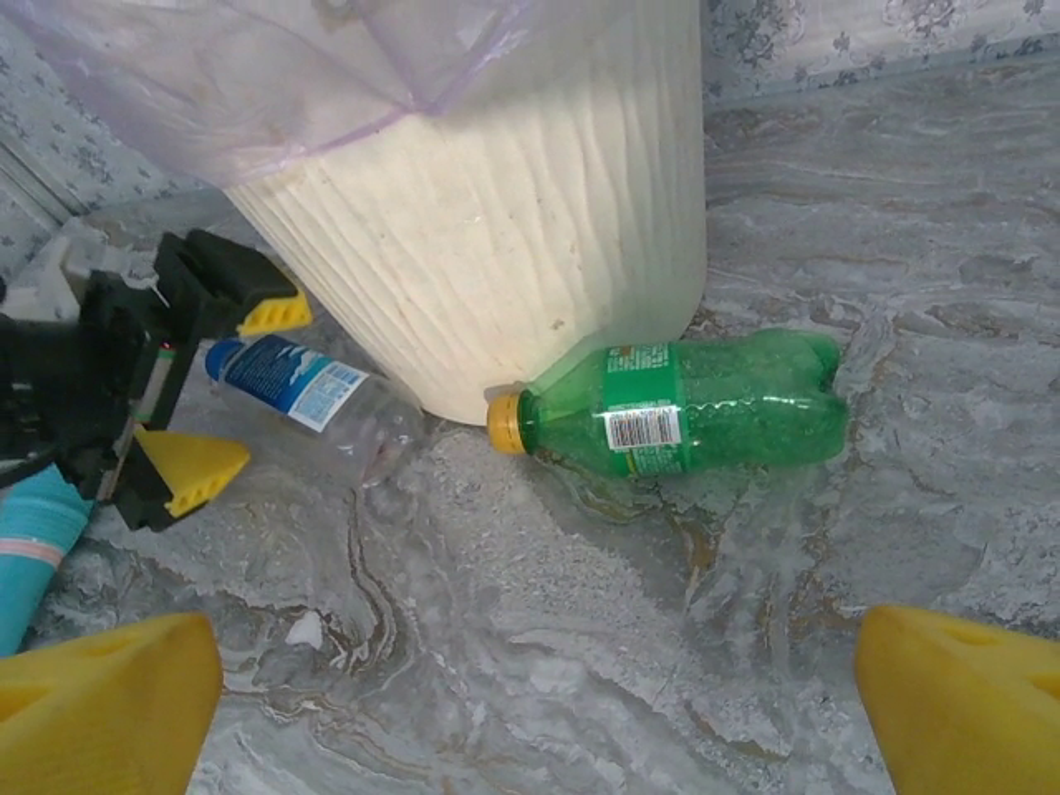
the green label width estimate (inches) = 1.4
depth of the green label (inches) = 10.9
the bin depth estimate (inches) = 9.5
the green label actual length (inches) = 2.3
